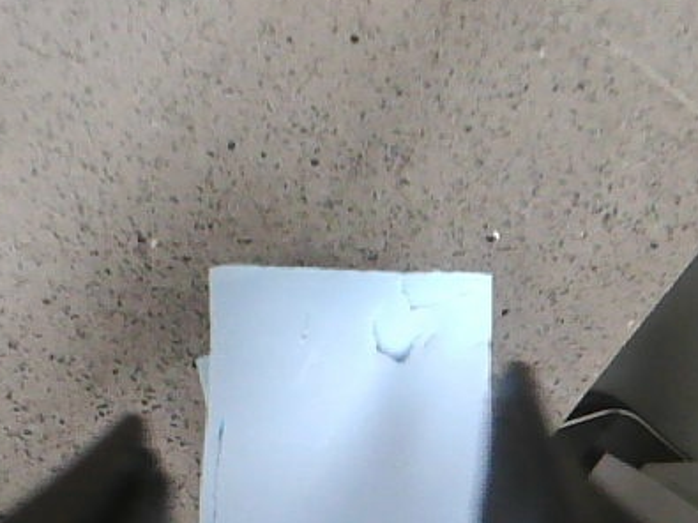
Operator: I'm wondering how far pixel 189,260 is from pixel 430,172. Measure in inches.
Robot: Roughly 3.5 inches.
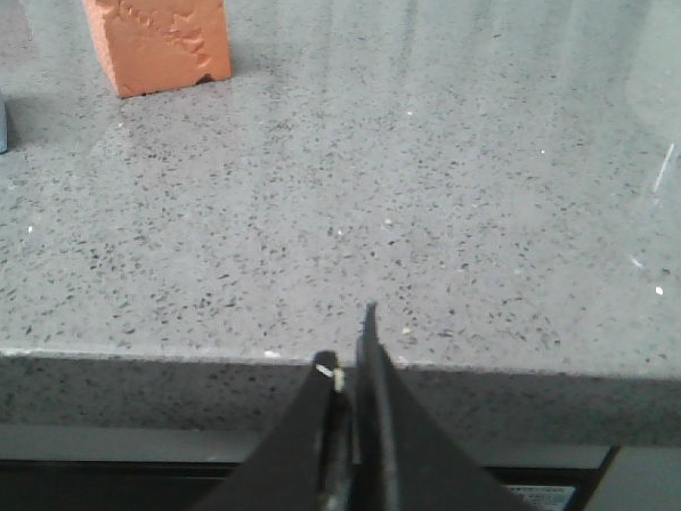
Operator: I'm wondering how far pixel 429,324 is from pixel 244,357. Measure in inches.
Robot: Roughly 2.3 inches.
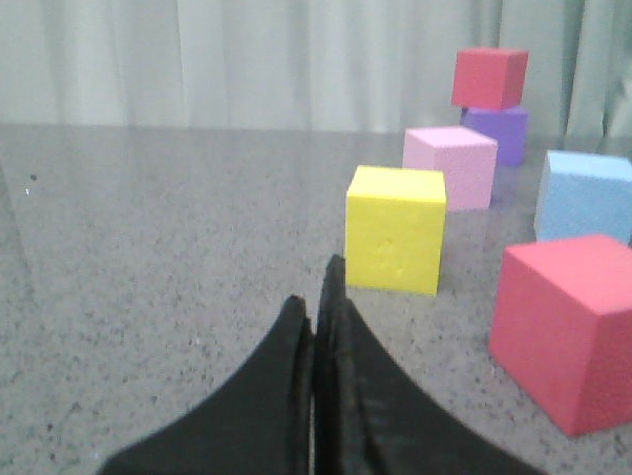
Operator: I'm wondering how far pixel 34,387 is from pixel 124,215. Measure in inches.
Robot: Roughly 8.6 inches.
